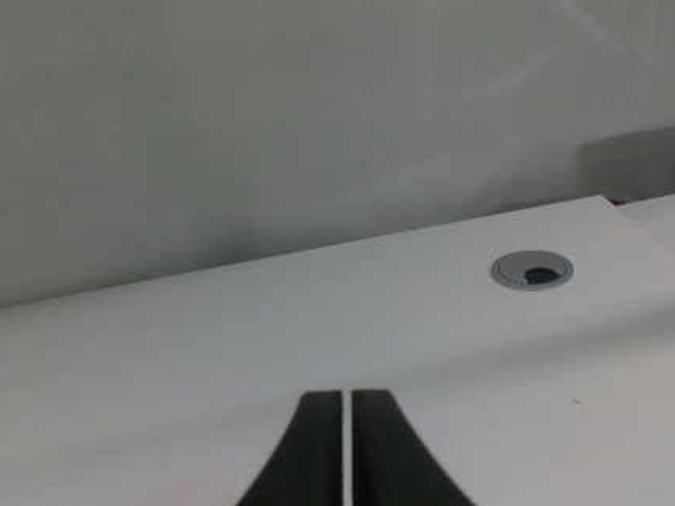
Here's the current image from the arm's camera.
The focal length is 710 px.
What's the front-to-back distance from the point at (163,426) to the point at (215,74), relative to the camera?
0.121 meters

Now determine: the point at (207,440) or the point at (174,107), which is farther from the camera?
The point at (174,107)

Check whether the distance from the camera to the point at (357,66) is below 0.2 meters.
No

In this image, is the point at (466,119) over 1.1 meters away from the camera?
No

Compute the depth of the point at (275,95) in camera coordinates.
0.558 meters

